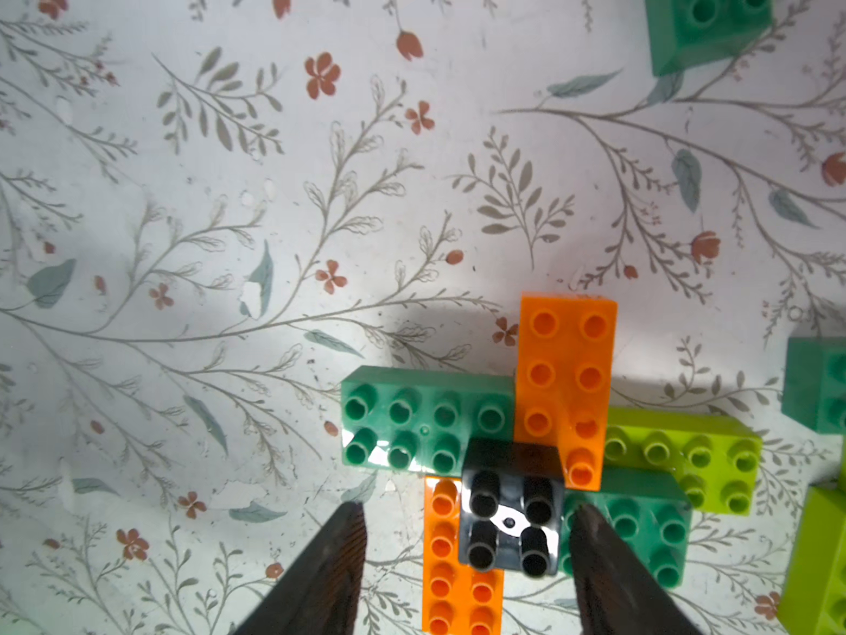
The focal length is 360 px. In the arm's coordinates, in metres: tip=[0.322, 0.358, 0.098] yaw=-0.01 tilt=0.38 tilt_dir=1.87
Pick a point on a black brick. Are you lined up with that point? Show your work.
Black brick: at (508, 519)
Spot straight below the gripper: (474, 503)
Error right in the picture ~ 0.010 m
Error up in the picture ~ -0.005 m
Picture right, in the arm's axes = (cos(yaw), sin(yaw)) = (cos(-0.01), sin(-0.01)) = (1.000, -0.010)
Picture up, in the arm's axes = (-sin(yaw), cos(yaw)) = (0.010, 1.000)
Move = error right * picture right + error up * picture up = 0.010 * (1.000, -0.010) + (-0.005) * (0.010, 1.000) = (0.010, -0.005) m
Target = tip + move = (0.322, 0.358) + (0.010, -0.005) = (0.332, 0.353) m
Length of the move = sqrt(0.010**2 + (-0.005)**2) = 0.011 m
Lined up (within 0.02 m)? 0.011 < 0.02, so yes
